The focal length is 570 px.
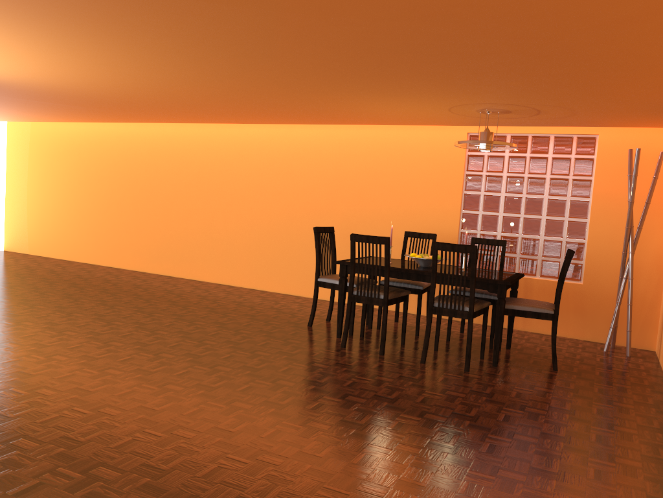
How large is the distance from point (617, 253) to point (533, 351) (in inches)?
46.7

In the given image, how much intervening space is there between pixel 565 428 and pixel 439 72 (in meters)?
1.89

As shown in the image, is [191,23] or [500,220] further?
[500,220]

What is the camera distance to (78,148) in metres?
7.32

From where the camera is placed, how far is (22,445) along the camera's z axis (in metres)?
2.18

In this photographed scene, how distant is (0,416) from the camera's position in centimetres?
243

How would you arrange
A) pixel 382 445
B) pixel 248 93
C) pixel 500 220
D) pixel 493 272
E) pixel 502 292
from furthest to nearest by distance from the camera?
pixel 500 220 → pixel 493 272 → pixel 248 93 → pixel 502 292 → pixel 382 445

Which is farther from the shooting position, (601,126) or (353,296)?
(601,126)

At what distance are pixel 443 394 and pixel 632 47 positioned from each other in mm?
1910

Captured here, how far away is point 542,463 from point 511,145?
7.32 feet

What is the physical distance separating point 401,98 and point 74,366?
8.42ft

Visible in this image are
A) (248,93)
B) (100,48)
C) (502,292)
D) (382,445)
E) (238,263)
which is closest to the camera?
(382,445)

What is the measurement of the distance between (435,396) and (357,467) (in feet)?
3.34

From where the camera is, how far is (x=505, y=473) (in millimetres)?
2242

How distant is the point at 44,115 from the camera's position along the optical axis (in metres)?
6.29

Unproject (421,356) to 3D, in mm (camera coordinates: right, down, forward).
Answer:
(614, 733, 3928)

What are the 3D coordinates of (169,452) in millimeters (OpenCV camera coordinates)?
(-622, 784, 2210)

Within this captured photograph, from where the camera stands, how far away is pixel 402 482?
2111mm

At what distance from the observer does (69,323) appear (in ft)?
13.5

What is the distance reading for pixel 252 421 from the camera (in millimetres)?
2582

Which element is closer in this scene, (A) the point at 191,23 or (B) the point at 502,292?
(A) the point at 191,23

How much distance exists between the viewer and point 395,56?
2.74 m

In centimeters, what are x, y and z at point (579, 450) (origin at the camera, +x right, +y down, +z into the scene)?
(108, 88, 251)
